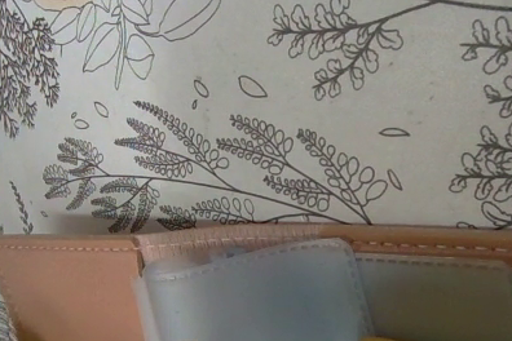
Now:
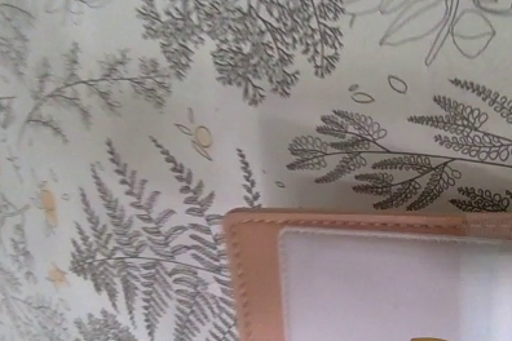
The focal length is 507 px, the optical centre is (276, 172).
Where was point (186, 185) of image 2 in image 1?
out of view
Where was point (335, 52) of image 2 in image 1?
[56, 81]
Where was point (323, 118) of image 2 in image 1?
[60, 146]
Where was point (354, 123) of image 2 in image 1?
[81, 149]
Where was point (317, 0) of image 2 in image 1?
[35, 33]
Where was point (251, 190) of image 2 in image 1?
[26, 221]
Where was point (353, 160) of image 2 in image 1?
[87, 186]
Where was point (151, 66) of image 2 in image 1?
out of view
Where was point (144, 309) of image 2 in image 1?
out of view
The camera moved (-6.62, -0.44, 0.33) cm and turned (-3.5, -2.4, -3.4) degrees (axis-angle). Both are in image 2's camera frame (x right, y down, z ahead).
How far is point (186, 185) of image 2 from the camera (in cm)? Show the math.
Match in image 1: out of view, so can't triangulate
Depth by eye ≈ 18.2 cm
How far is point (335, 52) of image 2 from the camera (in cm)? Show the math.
Match in image 1: (56, 81)
Lens distortion: small
Corrected for the turn = (56, 81) rotated by (3.5, 2.4, 3.4) degrees = (85, 38)
Disparity in x = 85 − 335 = -250 px
Pixels from centre = 85 − 276 = -191 px
Depth = (focal length × move right − pixels from centre × move ahead) ÷ disparity = (507 × (-6.62) − (-191) × 0.33) ÷ (-250) = (-3356.34 − (-63.03)) ÷ (-250) = -3293.31 ÷ (-250) = 13.2 cm
